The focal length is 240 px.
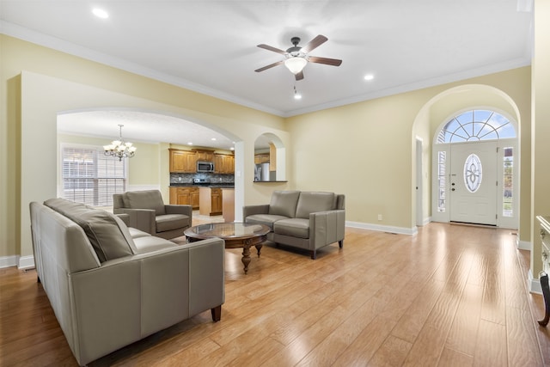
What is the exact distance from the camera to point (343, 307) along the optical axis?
207 cm

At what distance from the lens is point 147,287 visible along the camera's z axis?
1.46 meters

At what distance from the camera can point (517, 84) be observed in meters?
3.76

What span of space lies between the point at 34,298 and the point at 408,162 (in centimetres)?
558

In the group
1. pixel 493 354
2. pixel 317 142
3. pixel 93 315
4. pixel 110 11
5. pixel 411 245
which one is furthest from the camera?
pixel 317 142

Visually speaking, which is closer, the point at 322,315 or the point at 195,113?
the point at 322,315

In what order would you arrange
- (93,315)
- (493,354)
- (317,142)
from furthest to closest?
1. (317,142)
2. (493,354)
3. (93,315)

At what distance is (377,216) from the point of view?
512 cm

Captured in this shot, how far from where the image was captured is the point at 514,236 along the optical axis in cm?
456

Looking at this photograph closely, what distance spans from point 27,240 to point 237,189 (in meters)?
3.46

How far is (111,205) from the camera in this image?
844 cm

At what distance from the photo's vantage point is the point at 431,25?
2.89m

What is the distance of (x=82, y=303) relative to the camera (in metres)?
1.25

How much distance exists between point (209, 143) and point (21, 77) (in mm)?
6327

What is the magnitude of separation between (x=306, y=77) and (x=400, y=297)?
366 centimetres

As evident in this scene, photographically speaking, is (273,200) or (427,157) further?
(427,157)

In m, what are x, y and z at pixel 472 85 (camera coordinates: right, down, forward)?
(3.34, -1.66, 4.12)

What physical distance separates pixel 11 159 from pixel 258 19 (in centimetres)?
339

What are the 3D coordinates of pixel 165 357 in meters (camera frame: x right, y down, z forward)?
(-0.66, 1.05, 1.46)

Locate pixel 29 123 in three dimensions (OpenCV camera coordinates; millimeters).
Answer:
(-2967, -728, 2943)

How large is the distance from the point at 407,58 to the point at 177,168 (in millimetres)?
8068

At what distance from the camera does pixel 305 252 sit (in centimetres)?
363

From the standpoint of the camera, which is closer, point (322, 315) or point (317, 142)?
point (322, 315)
